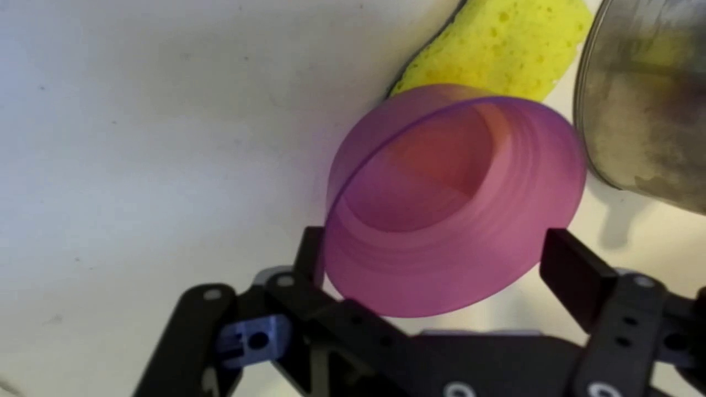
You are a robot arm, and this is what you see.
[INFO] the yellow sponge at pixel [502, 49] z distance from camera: 0.194 meters
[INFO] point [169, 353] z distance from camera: 0.086 meters
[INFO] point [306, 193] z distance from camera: 0.201 meters
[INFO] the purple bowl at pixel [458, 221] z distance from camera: 0.215 meters
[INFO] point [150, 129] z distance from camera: 0.161 meters
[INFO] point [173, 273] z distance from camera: 0.190 meters
